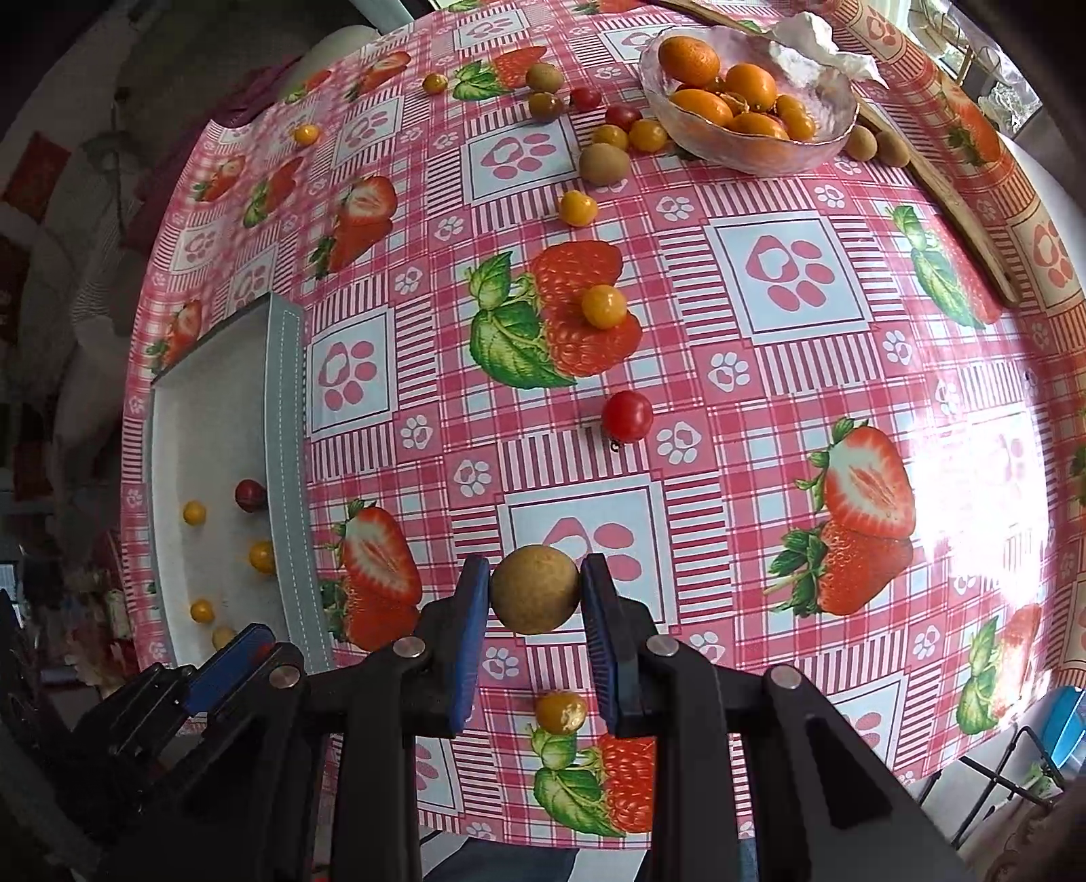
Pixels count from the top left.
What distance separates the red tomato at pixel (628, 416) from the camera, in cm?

16.8 cm

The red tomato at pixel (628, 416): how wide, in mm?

23 mm

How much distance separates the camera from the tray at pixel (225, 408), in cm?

27.1 cm

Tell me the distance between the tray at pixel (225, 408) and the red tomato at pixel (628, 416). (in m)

0.308 m

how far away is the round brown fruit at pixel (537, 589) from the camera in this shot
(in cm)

11.0 cm

